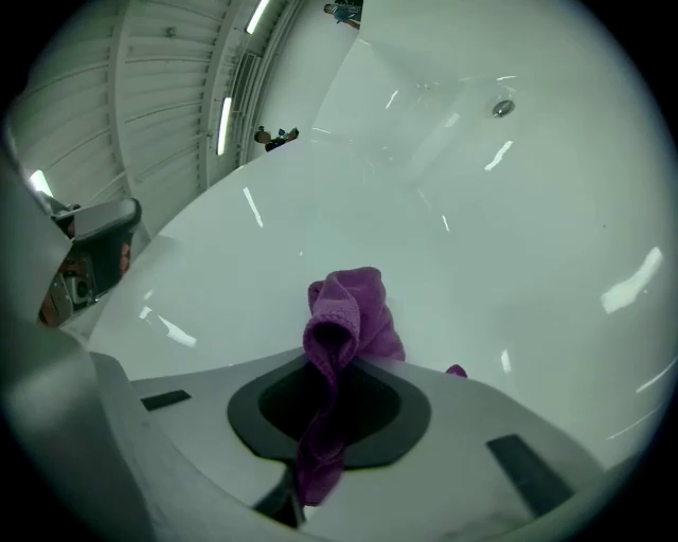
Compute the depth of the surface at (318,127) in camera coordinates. Close to 73 cm.
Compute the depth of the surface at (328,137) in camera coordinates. Close to 74 cm.
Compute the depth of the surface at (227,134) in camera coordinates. Close to 256 cm.
